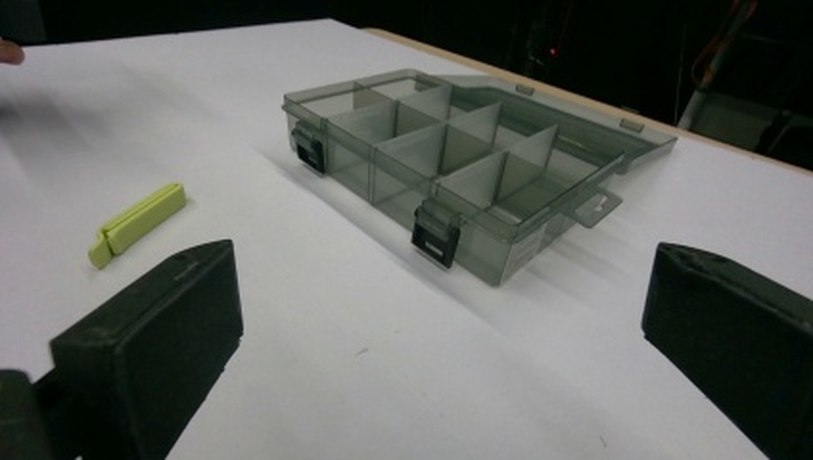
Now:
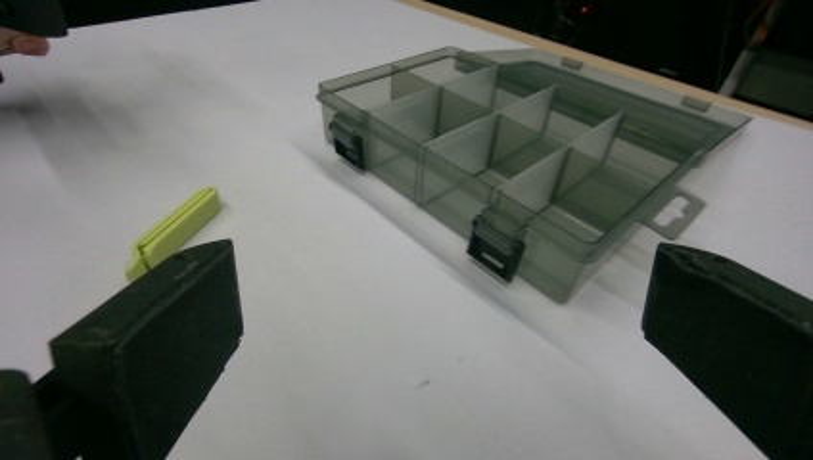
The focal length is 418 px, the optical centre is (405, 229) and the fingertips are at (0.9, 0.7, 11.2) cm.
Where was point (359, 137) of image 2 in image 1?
[319, 142]
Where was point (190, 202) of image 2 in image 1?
[156, 195]
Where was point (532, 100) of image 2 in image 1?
[478, 114]
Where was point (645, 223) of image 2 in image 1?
[567, 214]
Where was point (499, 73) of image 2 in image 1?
[453, 93]
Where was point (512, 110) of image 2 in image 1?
[459, 121]
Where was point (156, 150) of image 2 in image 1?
[125, 151]
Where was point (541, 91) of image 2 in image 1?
[487, 106]
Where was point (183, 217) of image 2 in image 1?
[148, 207]
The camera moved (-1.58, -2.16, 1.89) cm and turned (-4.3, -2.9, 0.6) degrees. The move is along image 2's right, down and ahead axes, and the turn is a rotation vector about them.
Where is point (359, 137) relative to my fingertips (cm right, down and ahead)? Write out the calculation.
Same point in image 1: (319, 142)
Lens distortion: small
Without the rotation = (319, 142) rotated by (4.3, 2.9, -0.6) degrees = (338, 110)
Disparity in y = 110 - 137 = -27 px
Pixels from centre = 110 - 229 = -119 px
Depth = (focal length × move down - pixels from centre × move ahead) / disparity = (418 × (-2.16) - (-119) × 1.89) / (-27) = (-902.88 - (-224.91)) / (-27) = -677.97 / (-27) = 25.1 cm
Right of the camera = (x - centre x) × depth / focal length = (359 - 405) × 25.1 / 418 = -2.8 cm
Down from the camera = (y - centre y) × depth / focal length = (137 - 229) × 25.1 / 418 = -5.5 cm
From the fingertips = (right, down, depth) - fingertips = (-2.8, -5.5, 25.1) - (0.9, 0.7, 11.2) = (-3.7, -6.2, 13.9) cm
Is that point where the fingertips would close? no
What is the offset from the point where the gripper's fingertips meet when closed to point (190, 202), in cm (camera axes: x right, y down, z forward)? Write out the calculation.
Same point in image 1: (156, 195)
Lens distortion: small
Without the rotation = (156, 195) rotated by (4.3, 2.9, -0.6) degrees = (181, 167)
Disparity in y = 167 - 202 = -35 px
Pixels from centre = 167 - 229 = -62 px
Depth = (focal length × move down - pixels from centre × move ahead) / disparity = (418 × (-2.16) - (-62) × 1.89) / (-35) = (-902.88 - (-117.18)) / (-35) = -785.7 / (-35) = 22.4 cm
Right of the camera = (x - centre x) × depth / focal length = (190 - 405) × 22.4 / 418 = -11.5 cm
Down from the camera = (y - centre y) × depth / focal length = (202 - 229) × 22.4 / 418 = -1.4 cm
From the fingertips = (right, down, depth) - fingertips = (-11.5, -1.4, 22.4) - (0.9, 0.7, 11.2) = (-12.4, -2.1, 11.2) cm
Is that point where the fingertips would close? no
